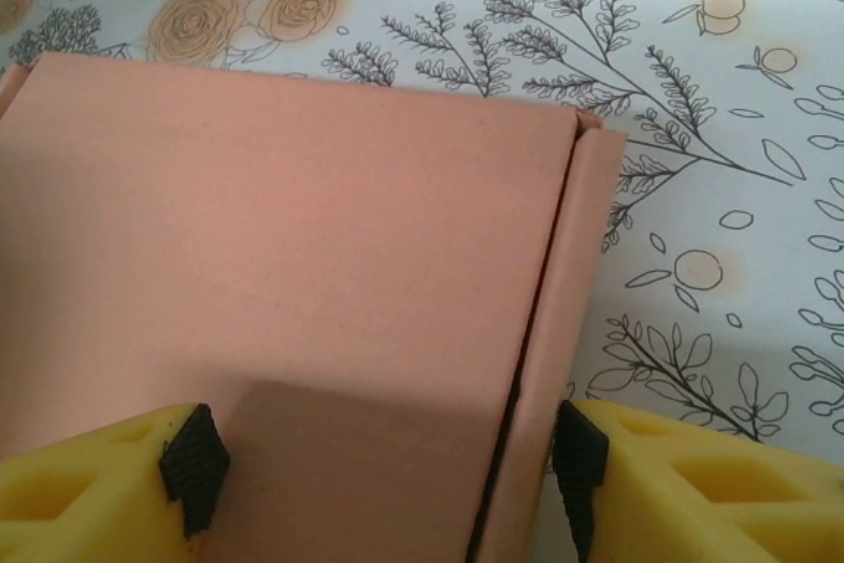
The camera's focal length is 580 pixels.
In the end effector's frame, what is the left/right and up/down move toward the box at column 350, row 266, in centimeters? Round it. Reply in plain English.
Answer: 1 cm to the left and 2 cm up in the tool frame.
How much distance separates the camera from the box at column 350, row 266, in centimeters? Round it. Tell me briefly.
Answer: 10 cm or so.
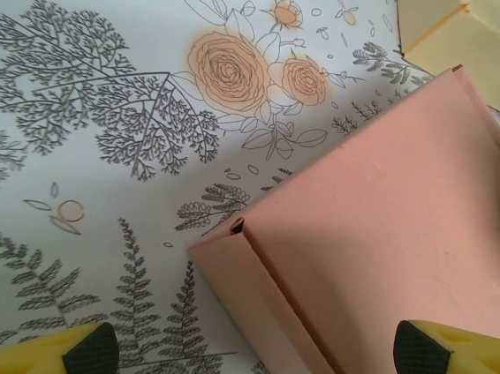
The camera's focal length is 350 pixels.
In the end effector's frame, what is the left/right and up/down move toward the paper box at column 401, row 227, in centimeters? Round it. Reply in plain English.
Answer: 5 cm to the right and 1 cm up in the tool frame.
How much distance separates the camera from the paper box at column 401, row 227, in centimeters? Round it. Tell me briefly.
Answer: 12 cm or so.
